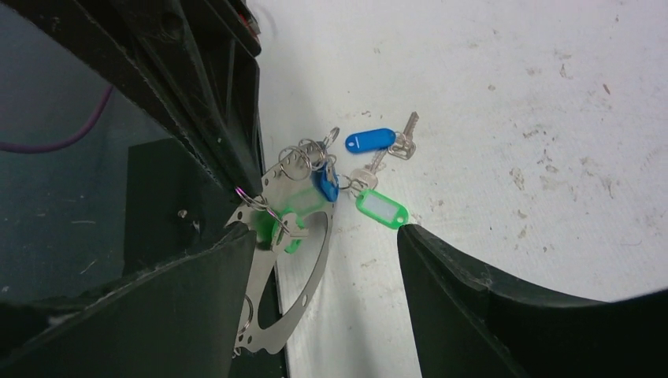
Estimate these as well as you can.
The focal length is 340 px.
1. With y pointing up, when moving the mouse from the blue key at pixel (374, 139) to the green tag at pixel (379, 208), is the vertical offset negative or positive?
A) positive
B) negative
B
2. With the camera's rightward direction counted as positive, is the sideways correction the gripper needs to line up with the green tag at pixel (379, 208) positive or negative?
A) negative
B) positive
B
